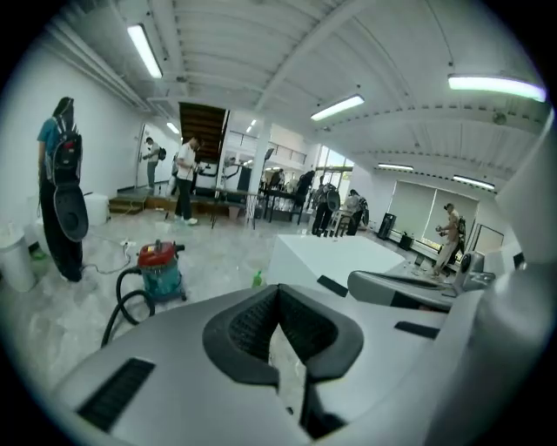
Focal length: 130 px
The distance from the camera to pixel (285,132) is 15.2 ft.
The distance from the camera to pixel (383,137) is 8.2 ft.
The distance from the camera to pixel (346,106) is 5.4 ft.
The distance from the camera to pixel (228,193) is 12.1 ft.
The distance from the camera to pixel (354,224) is 10.5 ft.
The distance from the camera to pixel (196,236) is 6.6 ft.
